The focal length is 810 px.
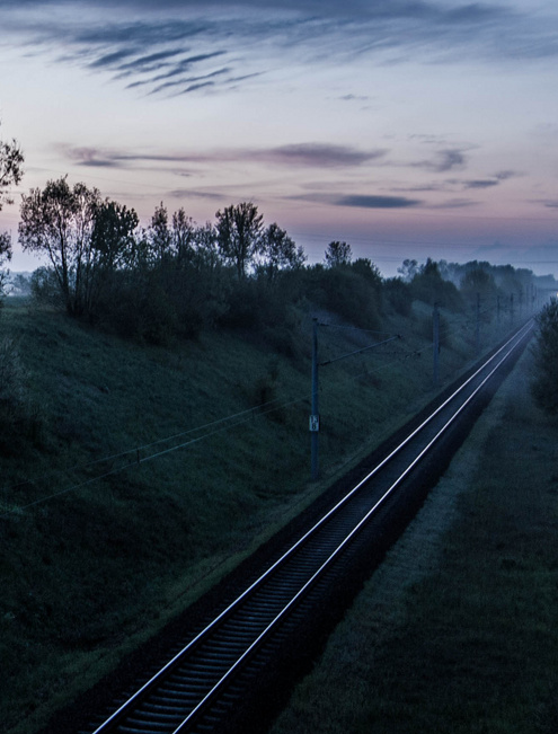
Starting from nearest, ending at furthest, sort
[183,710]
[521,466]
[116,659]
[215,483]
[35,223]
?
[183,710] → [116,659] → [215,483] → [521,466] → [35,223]

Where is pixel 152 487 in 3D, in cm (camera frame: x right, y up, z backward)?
(-402, -387, -2604)

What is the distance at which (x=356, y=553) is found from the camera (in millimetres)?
21386

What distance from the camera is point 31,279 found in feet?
142

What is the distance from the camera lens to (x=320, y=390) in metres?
47.9

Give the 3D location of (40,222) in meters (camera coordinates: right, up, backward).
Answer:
(-11.86, 7.14, -42.05)

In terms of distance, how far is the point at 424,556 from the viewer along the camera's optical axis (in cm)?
2146

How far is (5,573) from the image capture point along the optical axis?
1830 centimetres

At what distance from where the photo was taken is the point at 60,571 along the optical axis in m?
19.6

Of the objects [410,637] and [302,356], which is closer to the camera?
[410,637]

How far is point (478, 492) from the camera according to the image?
29.1 m

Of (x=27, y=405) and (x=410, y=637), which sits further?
(x=27, y=405)

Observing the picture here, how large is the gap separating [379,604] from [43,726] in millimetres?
7732

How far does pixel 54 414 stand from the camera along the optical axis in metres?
27.4

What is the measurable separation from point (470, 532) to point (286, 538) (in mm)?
5595

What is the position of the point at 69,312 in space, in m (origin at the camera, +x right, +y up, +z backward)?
(-10.52, 2.67, -42.09)

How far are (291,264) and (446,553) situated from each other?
4916 cm

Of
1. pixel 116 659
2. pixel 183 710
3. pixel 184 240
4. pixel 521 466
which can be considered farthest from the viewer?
pixel 184 240

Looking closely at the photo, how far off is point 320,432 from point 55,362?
1386cm

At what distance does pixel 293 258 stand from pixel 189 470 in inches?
1682

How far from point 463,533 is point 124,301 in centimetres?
2460

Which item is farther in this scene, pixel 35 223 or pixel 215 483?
pixel 35 223

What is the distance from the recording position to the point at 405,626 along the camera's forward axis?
16595 mm
